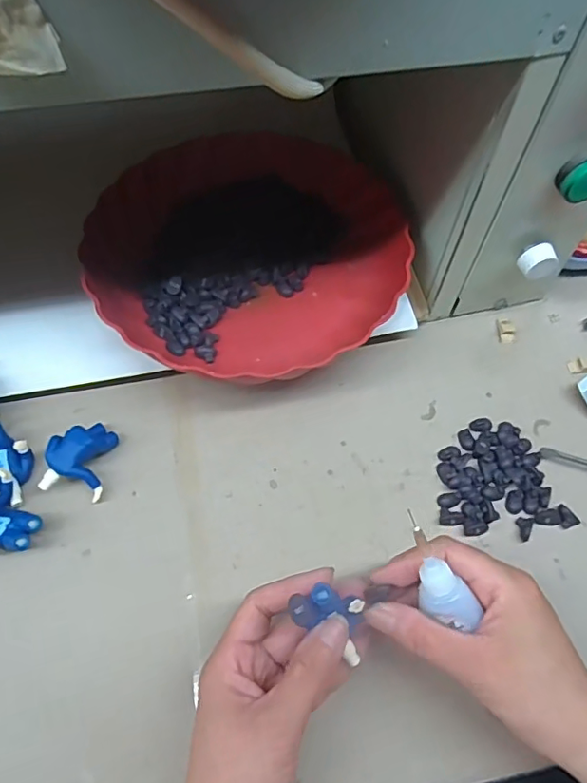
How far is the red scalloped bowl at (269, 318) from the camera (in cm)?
43.6
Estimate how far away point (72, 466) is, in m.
0.36
